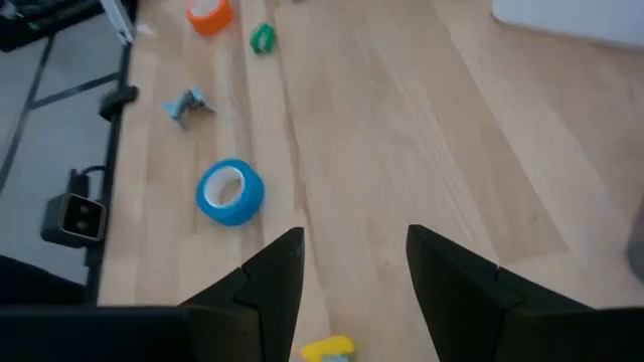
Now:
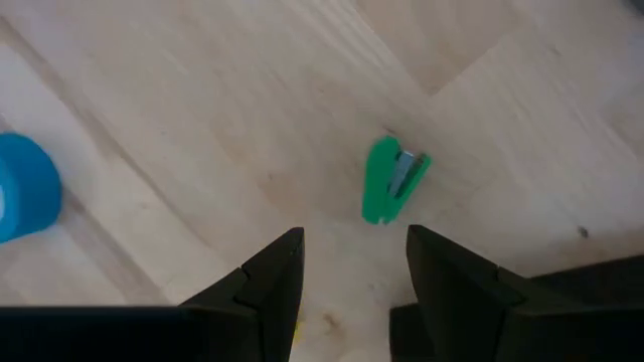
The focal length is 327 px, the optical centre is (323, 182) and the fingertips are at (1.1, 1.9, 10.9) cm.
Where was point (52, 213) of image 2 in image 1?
[244, 219]
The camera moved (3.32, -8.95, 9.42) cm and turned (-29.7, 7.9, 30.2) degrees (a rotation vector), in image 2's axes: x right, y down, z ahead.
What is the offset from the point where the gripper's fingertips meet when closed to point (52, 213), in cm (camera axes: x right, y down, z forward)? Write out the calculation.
Same point in image 1: (244, 219)
Lens distortion: small
Corrected for the turn = (244, 219) rotated by (29.7, -7.9, -30.2) degrees = (177, 101)
Parallax in x = 177 − 52 = 125 px
Pixels from centre = 177 − 323 = -146 px
Depth = (focal length × move right − pixels from centre × move ahead) ÷ parallax = (327 × 3.32 − (-146) × 9.42) ÷ 125 = (1085.64 − (-1375.32)) ÷ 125 = 2460.96 ÷ 125 = 19.7 cm
Right of the camera ≈ -16.5 cm
Down from the camera ≈ 1.9 cm
Offset = (right, down, depth) − fingertips = (-16.5, 1.9, 19.7) − (1.1, 1.9, 10.9) = (-17.6, 0.0, 8.8) cm
Is that point where the fingertips would close? no
